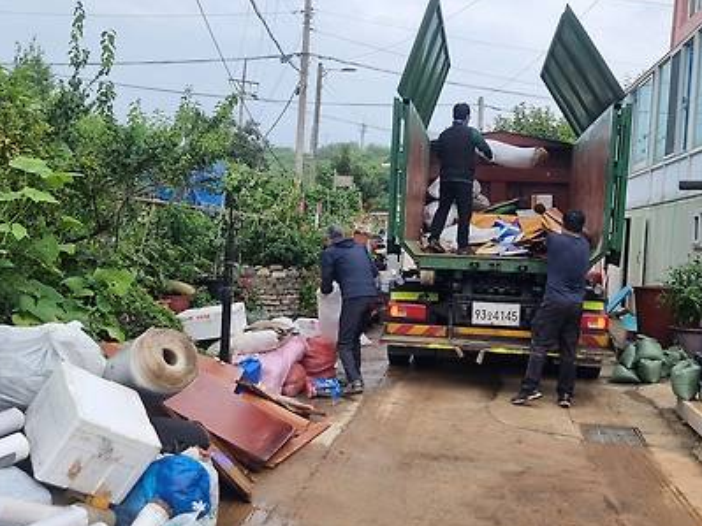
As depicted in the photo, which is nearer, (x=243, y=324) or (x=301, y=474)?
(x=301, y=474)

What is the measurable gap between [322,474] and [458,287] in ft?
12.4

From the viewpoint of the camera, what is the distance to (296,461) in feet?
18.6

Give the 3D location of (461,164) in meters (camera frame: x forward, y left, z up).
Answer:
(9.45, -1.16, 1.04)

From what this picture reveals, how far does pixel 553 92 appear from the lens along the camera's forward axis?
40.0ft

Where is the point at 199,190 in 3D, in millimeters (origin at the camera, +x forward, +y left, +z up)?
(10287, 1722, 821)

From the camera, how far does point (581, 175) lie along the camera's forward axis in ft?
33.1

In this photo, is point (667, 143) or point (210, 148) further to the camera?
point (667, 143)

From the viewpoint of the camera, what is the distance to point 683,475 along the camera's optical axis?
18.8ft

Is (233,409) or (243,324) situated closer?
(233,409)

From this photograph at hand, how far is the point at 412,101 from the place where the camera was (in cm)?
922

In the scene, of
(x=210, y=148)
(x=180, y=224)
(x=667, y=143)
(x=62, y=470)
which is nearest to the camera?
(x=62, y=470)

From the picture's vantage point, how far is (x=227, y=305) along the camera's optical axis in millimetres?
7538

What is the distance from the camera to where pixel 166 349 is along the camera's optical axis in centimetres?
443

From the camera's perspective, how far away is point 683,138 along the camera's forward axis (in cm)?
1379

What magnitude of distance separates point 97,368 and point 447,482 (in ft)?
7.24

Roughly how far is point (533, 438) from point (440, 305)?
252 centimetres

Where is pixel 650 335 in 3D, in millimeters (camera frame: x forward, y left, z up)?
(10648, -3546, -855)

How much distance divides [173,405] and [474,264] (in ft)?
14.2

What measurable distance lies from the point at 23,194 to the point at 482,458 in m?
3.36

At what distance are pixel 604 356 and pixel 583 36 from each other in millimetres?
3529

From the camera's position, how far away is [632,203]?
17975mm

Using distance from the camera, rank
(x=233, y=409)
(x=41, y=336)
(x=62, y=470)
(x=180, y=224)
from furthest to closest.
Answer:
(x=180, y=224) > (x=233, y=409) > (x=41, y=336) > (x=62, y=470)
